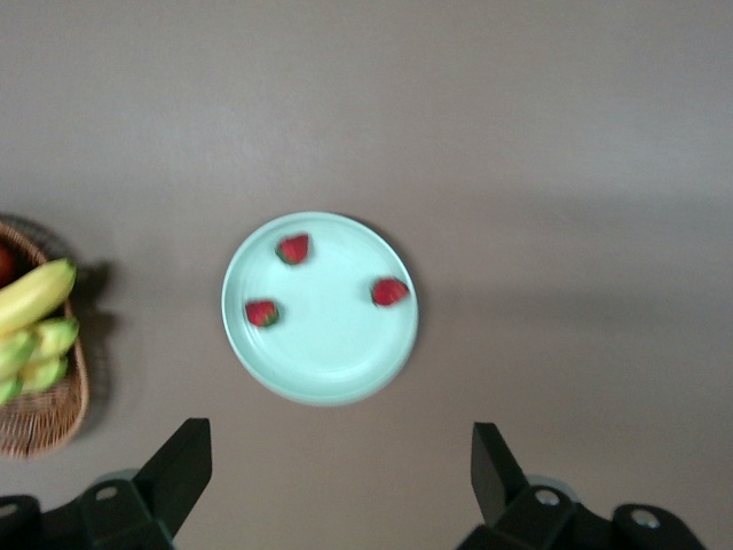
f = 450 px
**depth of point column 700, row 480
A: 105 centimeters
B: 49 centimeters**
B: 49 centimeters

**Range to point column 394, row 440?
A: 50 centimeters
B: 12 centimeters
C: 6 centimeters
D: 25 centimeters**
A: 50 centimeters

**Could you estimate how far point column 282, row 445 is from the camera?
A: 92 centimeters
B: 29 centimeters
C: 52 centimeters**
C: 52 centimeters

